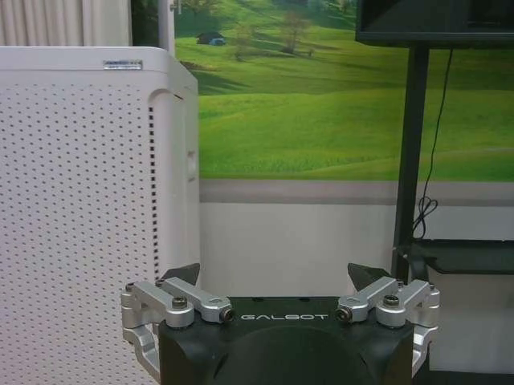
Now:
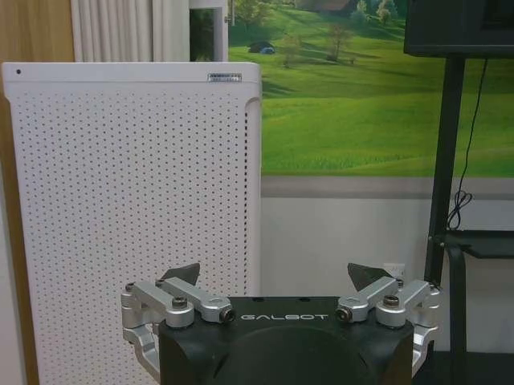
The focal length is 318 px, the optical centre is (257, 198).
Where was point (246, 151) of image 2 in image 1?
[152, 151]
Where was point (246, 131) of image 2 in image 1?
[151, 128]
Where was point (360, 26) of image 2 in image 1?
[318, 14]
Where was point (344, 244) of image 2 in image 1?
[304, 253]
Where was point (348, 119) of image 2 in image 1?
[306, 116]
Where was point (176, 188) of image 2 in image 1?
[73, 195]
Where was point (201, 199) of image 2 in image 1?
[102, 208]
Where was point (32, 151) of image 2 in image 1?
out of view
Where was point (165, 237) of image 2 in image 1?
[64, 251]
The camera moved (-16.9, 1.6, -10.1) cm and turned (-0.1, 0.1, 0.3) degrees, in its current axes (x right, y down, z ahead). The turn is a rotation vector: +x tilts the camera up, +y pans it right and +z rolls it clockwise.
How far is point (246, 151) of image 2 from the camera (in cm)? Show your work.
In image 1: (152, 151)
Lens distortion: small
Without the rotation = (152, 151) rotated by (0.1, -0.1, -0.3) degrees = (151, 151)
Disparity in x = 151 - 246 = -95 px
Pixels from centre = 151 - 257 = -106 px
Depth = (focal length × move right - pixels from centre × move ahead) / disparity = (318 × (-16.9) - (-106) × (-10.1)) / (-95) = (-5374.2 - 1070.6) / (-95) = -6444.8 / (-95) = 67.8 cm
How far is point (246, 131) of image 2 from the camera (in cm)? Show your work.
In image 1: (151, 128)
Lens distortion: small
Without the rotation = (151, 128) rotated by (0.1, -0.1, -0.3) degrees = (150, 128)
Disparity in x = 150 - 246 = -96 px
Pixels from centre = 150 - 257 = -107 px
Depth = (focal length × move right - pixels from centre × move ahead) / disparity = (318 × (-16.9) - (-107) × (-10.1)) / (-96) = (-5374.2 - 1080.7) / (-96) = -6454.9 / (-96) = 67.2 cm
